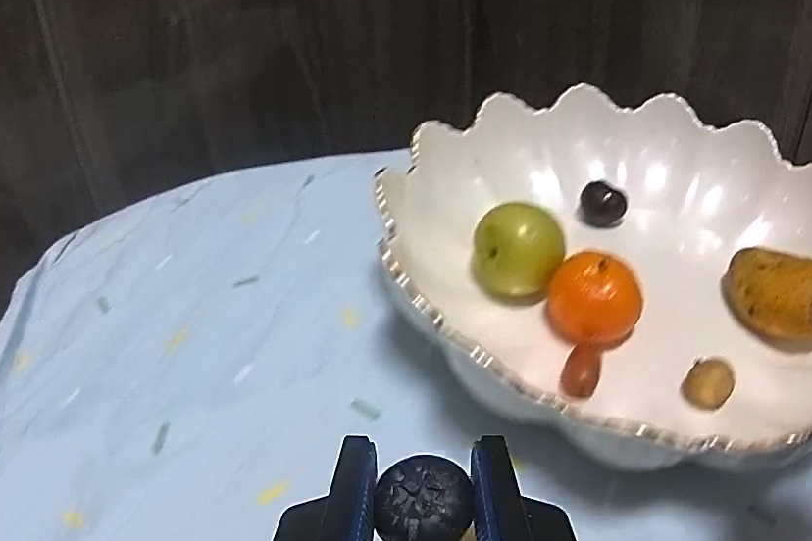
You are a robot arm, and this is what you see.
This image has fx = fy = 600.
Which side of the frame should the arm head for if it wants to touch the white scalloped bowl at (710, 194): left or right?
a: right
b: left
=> a
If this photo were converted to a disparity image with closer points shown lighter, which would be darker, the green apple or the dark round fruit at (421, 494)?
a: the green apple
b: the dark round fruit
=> a
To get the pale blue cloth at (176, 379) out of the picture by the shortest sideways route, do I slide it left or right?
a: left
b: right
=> a
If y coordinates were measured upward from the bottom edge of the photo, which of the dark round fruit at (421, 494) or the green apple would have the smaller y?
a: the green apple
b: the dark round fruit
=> b
